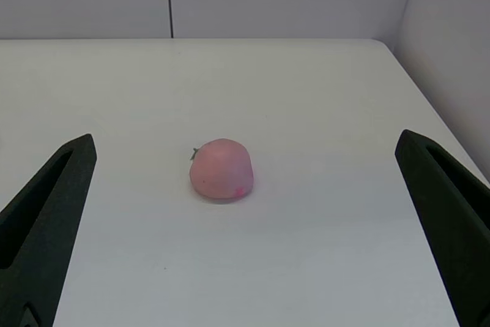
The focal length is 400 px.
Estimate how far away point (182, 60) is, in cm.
61.1
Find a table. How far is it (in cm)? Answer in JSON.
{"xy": [184, 91], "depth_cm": 53.0}
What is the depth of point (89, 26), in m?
0.674
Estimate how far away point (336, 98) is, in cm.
51.2
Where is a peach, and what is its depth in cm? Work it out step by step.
Pixel: (221, 170)
Opposite edges: (213, 140), (227, 202)
Apparent size = sqrt((227 - 213)^2 + (202 - 140)^2) = 64 px
Physical size: about 5.8 cm
Depth = focal length * physical size / apparent size = 400 * 5.8 / 64 = 36.2 cm
